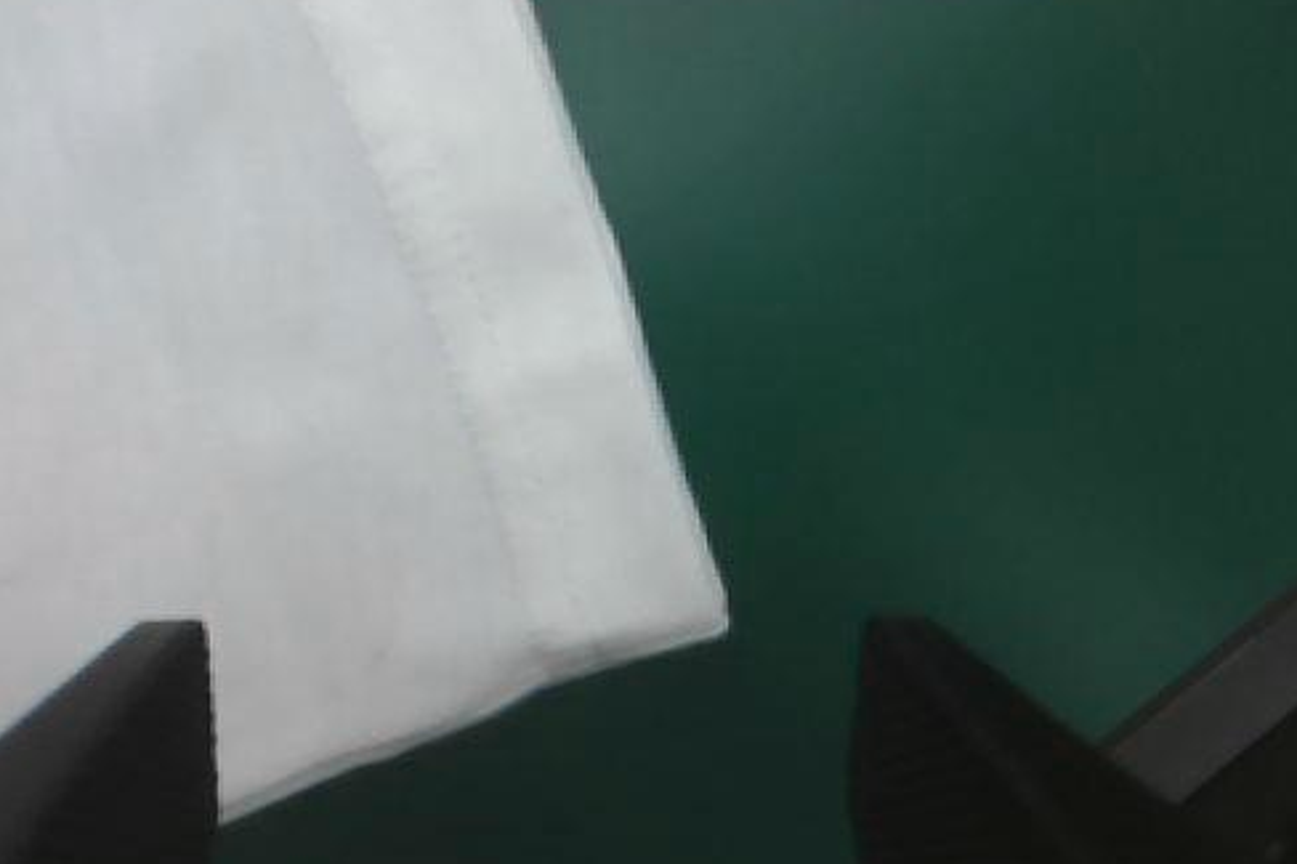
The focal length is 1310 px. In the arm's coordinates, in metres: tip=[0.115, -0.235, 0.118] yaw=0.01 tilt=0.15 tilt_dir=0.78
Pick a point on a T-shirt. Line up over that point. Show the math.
T-shirt: pixel (91, 272)
Where the gripper would land: (500, 515)
Error right in the picture ≈ -0.047 m
Error up in the picture ≈ 0.033 m
Picture right, in the arm's axes = (cos(yaw), sin(yaw)) = (cos(0.01), sin(0.01)) = (1.000, 0.010)
Picture up, in the arm's axes = (-sin(yaw), cos(yaw)) = (-0.010, 1.000)
Move = error right · picture right + error up · picture up = -0.047 · (1.000, 0.010) + 0.033 · (-0.010, 1.000) = (-0.047, 0.033) m
New position = tip + move = (0.115, -0.235) + (-0.047, 0.033) = (0.068, -0.202) m
Length of the move = √((-0.047)² + 0.033²) = 0.057 m
Lined up already (within 0.02 m)? 0.057 ≥ 0.02, so no
